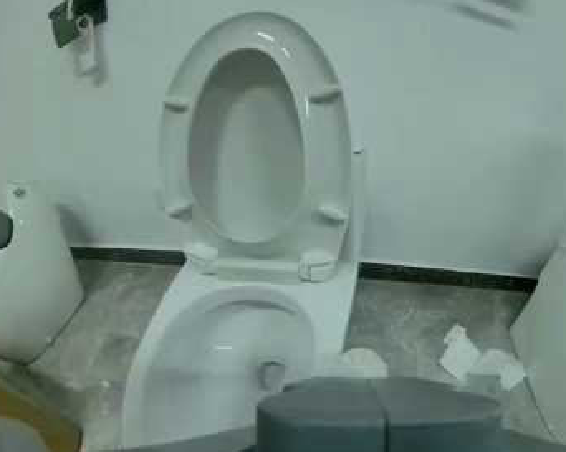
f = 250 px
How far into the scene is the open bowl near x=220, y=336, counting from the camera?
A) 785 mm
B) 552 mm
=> B)
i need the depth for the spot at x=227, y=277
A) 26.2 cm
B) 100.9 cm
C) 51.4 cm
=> C)
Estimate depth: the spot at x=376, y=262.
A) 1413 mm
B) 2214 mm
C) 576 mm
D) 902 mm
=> D)
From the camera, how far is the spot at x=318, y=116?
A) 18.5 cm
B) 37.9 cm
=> B)
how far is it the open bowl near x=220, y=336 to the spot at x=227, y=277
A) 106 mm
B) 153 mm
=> B)
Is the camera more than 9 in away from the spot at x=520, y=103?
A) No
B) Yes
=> B)
